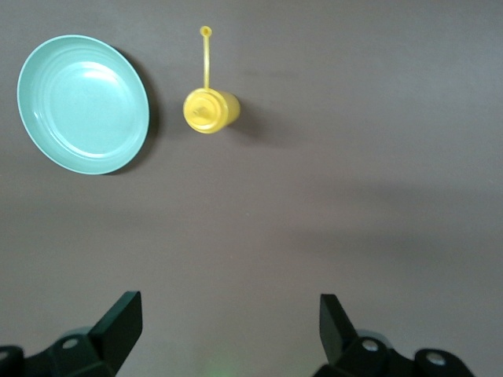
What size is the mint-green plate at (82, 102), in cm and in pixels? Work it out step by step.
Actual size ≈ 19.9 cm
Edges: (31, 53), (134, 155)
Apparent size = √((134 - 31)² + (155 - 53)²) = 145 px
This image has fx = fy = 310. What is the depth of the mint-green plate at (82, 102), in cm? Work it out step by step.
Distance = focal length · actual size / apparent size = 310 · 19.9 / 145 = 42.5 cm
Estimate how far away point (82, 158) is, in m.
0.48
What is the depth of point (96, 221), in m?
0.52
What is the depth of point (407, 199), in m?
0.48
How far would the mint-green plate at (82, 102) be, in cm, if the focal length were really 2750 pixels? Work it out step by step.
Distance = focal length · actual size / apparent size = 2750 · 19.9 / 145 = 377.4 cm
